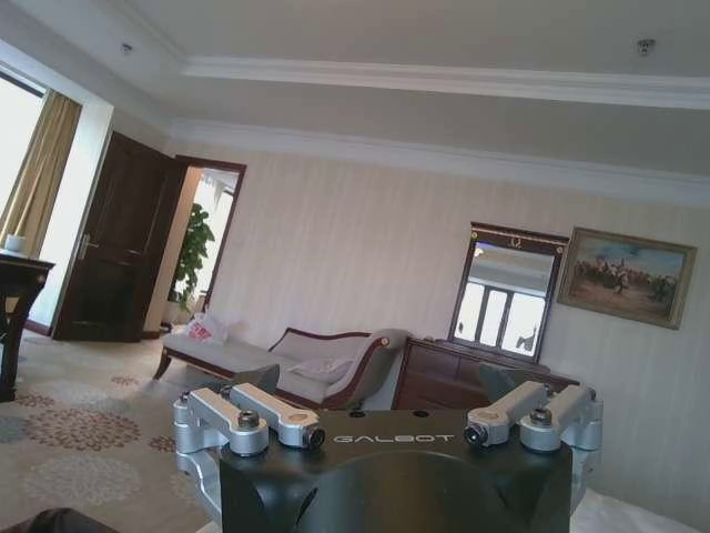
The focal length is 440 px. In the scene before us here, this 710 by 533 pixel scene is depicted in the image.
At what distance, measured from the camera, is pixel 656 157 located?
3.083 m

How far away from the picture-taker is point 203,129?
468.0 cm

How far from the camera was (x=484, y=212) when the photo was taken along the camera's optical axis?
3.677 meters

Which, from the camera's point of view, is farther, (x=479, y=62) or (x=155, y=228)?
(x=155, y=228)

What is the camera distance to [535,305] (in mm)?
3419

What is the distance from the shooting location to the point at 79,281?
13.310 feet

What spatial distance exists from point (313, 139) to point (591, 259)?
269.3 centimetres

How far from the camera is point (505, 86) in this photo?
2761mm

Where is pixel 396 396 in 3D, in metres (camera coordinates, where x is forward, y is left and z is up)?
(3.223, -0.302, -0.930)

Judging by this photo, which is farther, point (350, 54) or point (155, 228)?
point (155, 228)

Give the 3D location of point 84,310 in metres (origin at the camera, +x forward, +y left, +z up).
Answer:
(4.183, 2.603, -0.383)

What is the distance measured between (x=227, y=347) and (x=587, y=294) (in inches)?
115.17

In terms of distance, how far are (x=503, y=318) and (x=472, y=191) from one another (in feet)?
3.604

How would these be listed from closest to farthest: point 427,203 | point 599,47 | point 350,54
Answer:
1. point 599,47
2. point 350,54
3. point 427,203

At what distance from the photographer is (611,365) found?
10.605ft

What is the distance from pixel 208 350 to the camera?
11.545ft

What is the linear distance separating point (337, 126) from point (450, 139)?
3.335 feet

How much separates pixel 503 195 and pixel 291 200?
6.401 ft

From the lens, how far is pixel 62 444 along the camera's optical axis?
86.57 inches

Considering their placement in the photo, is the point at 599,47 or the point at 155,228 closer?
the point at 599,47

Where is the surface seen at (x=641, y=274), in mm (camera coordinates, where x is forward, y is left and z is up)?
(3260, -2152, -32)

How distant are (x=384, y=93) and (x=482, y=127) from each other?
2.576 feet

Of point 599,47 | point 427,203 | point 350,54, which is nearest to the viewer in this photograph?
point 599,47
